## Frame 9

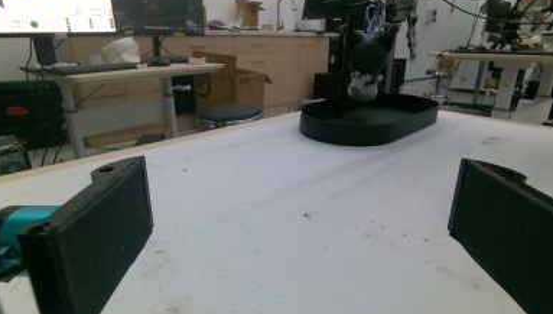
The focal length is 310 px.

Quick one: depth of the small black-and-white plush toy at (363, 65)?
21.1 in
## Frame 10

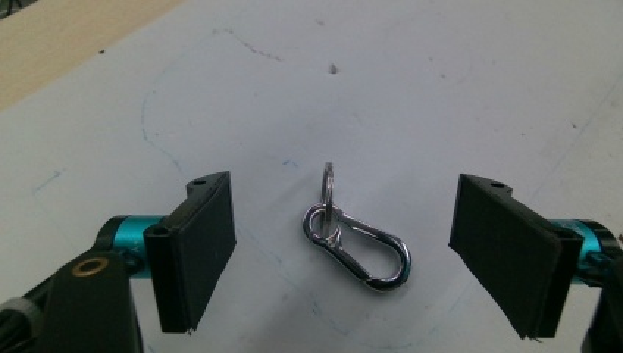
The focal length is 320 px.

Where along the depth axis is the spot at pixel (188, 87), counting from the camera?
6.5 in
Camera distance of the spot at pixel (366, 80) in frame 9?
21.3 in
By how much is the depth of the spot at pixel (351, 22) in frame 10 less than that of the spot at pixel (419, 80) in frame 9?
167.5 in
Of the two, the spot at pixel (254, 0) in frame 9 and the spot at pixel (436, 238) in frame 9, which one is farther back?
the spot at pixel (254, 0) in frame 9
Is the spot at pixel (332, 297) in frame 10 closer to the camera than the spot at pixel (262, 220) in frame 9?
yes
